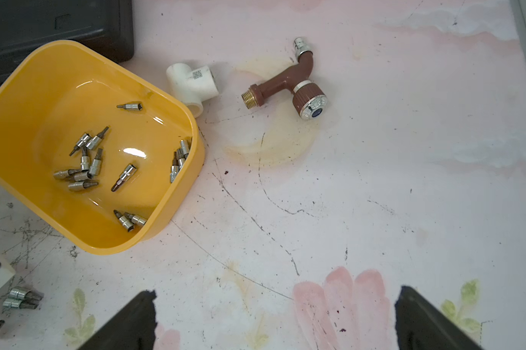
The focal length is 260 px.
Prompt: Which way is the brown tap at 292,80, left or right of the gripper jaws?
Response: Easy: right.

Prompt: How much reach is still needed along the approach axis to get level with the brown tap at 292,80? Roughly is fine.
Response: 27 centimeters or so.

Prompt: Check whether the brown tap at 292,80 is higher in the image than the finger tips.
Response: Yes.

